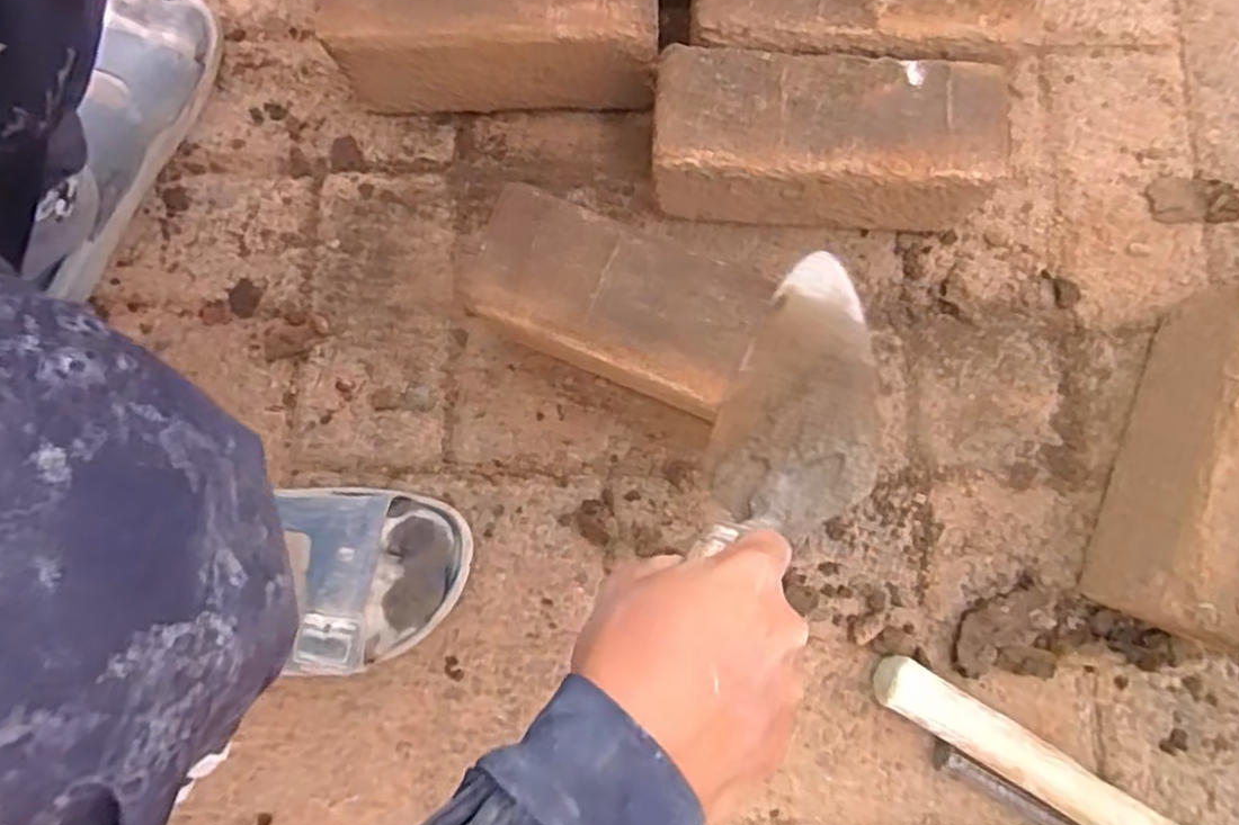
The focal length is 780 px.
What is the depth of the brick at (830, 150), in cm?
51.3
